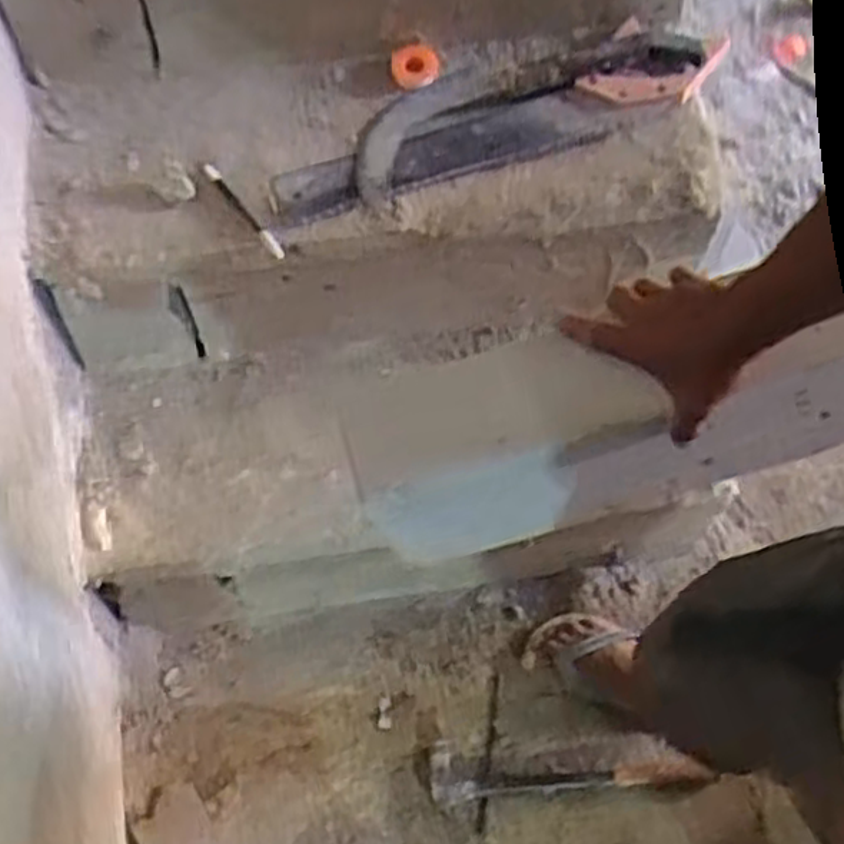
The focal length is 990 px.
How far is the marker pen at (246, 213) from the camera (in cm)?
107.1
